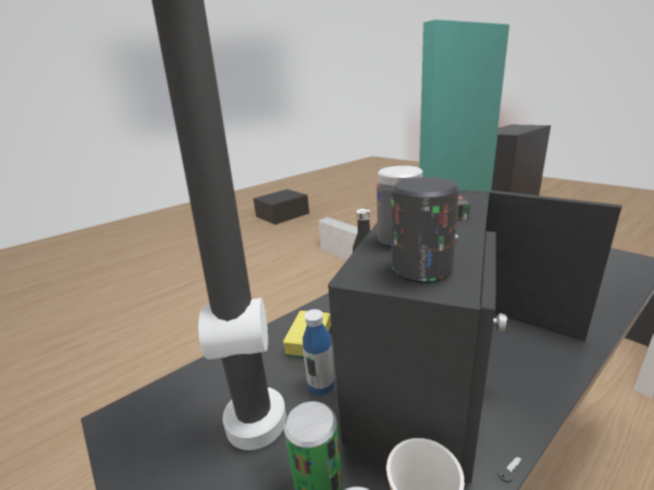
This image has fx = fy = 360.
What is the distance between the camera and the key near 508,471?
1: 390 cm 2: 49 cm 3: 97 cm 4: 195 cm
2
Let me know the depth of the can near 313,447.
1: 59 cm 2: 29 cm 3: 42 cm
3
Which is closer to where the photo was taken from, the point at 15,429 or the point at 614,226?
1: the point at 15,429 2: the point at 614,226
2
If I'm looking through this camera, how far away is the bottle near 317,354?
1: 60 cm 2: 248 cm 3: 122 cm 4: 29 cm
1
